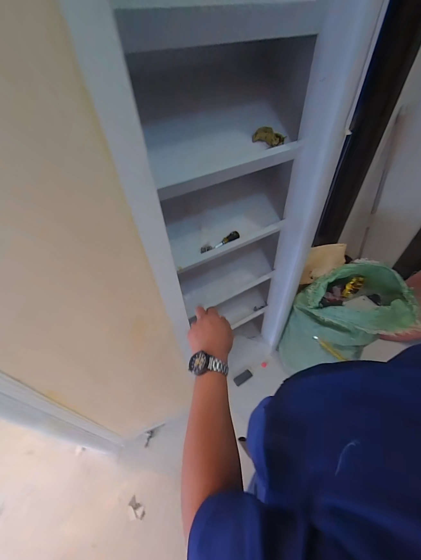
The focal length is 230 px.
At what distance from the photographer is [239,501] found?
238 millimetres

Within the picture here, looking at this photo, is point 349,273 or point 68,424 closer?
point 68,424

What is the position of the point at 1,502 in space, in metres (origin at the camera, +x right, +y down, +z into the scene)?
(-0.953, 1.015, 1.053)

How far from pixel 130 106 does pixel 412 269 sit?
1863 mm

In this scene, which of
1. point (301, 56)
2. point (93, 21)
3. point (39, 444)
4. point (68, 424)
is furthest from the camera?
point (39, 444)

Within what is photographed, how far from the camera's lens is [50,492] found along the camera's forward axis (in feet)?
3.617

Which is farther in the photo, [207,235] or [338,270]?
[338,270]

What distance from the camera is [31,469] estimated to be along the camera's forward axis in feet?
3.689

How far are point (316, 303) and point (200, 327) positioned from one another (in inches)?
30.16

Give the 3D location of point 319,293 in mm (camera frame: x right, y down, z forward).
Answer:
(491, 63, 1044)

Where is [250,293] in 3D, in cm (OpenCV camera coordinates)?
(20.8, 6.9, 119.9)

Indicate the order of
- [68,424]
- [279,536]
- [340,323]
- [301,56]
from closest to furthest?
[279,536] < [301,56] < [68,424] < [340,323]

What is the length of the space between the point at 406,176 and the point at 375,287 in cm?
80.2

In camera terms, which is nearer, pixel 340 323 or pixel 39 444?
pixel 340 323

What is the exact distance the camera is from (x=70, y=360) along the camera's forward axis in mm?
558

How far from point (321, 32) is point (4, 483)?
6.613ft

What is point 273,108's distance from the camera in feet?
2.499

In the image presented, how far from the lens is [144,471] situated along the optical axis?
109.9cm

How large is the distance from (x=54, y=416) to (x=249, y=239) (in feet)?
2.737

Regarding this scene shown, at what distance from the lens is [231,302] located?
1.181m

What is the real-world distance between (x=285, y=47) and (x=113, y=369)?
2.909ft

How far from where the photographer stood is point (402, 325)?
0.933 m

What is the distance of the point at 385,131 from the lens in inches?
51.59
